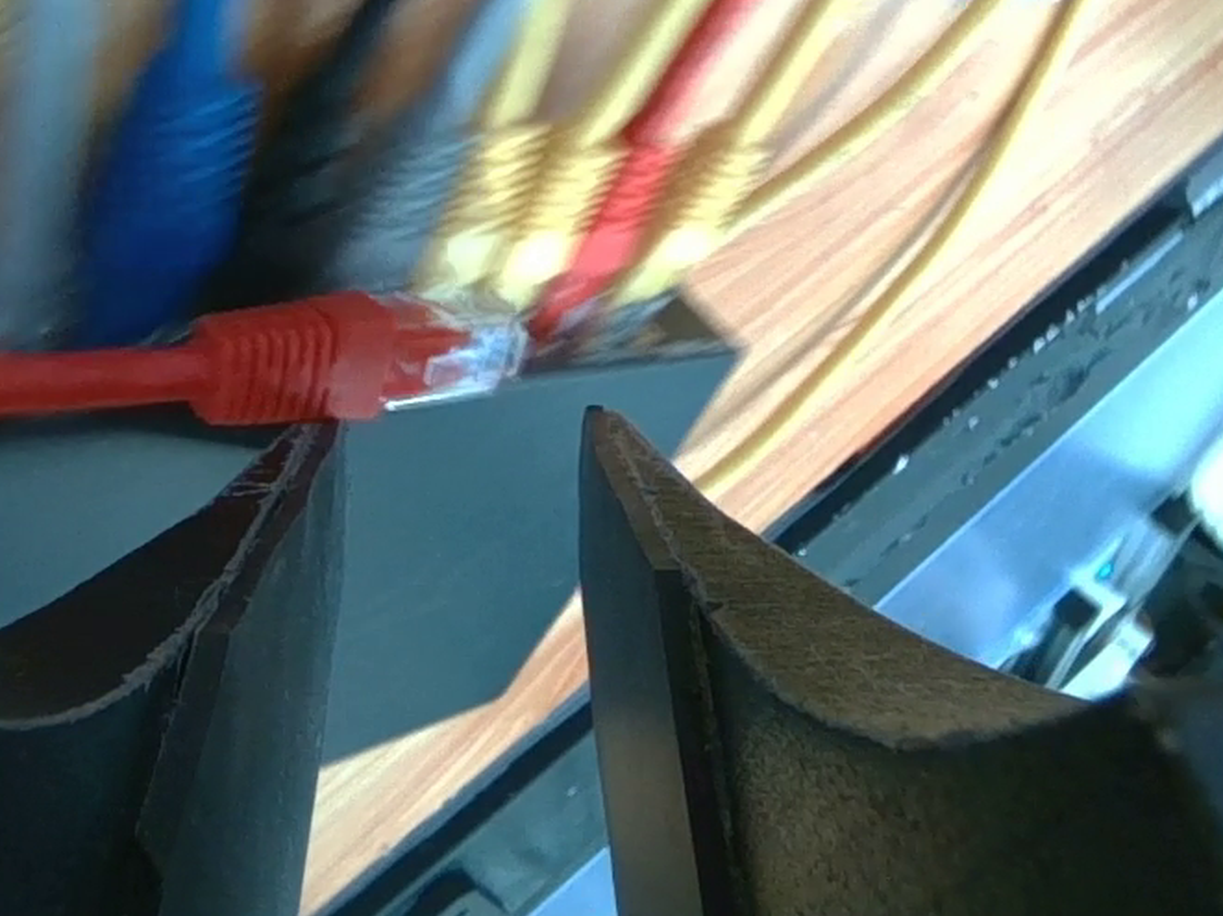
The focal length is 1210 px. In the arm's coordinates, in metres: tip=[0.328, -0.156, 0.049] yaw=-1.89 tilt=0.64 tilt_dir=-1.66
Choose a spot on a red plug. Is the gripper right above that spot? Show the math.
Red plug: at (335, 354)
Going straight down, the gripper lands at: (425, 403)
Offset right in the image: about -0.013 m
Offset up in the image: about 0.016 m
Image right, in the arm's axes = (cos(yaw), sin(yaw)) = (cos(-1.89), sin(-1.89)) = (-0.314, -0.949)
Image up, in the arm's axes = (-sin(yaw), cos(yaw)) = (0.949, -0.314)
Move = offset right * image right + offset up * image up = -0.013 * (-0.314, -0.949) + 0.016 * (0.949, -0.314) = (0.019, 0.007) m
New position = tip + move = (0.328, -0.156) + (0.019, 0.007) = (0.347, -0.149) m
Length of the move = sqrt(0.019^2 + 0.007^2) = 0.02025 m
Lined up (within 0.02 m)? 0.02025 >= 0.02, so no
